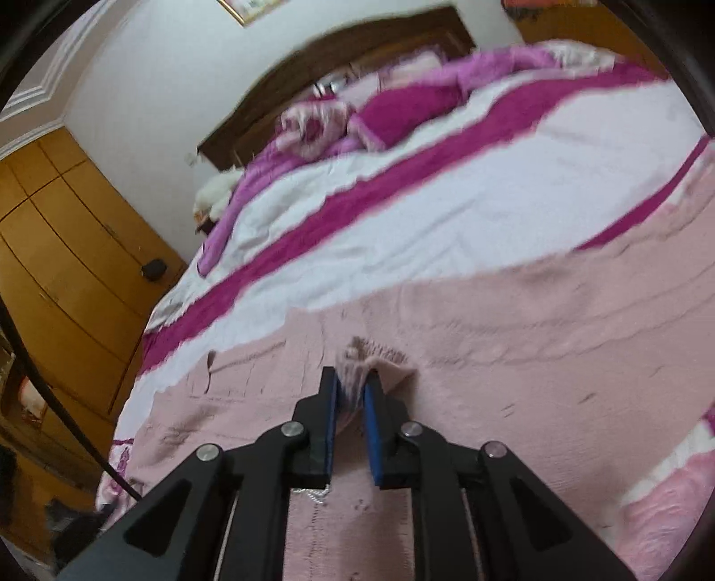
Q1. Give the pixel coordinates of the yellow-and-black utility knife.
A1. not in frame

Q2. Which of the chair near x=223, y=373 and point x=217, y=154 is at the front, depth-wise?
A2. not found

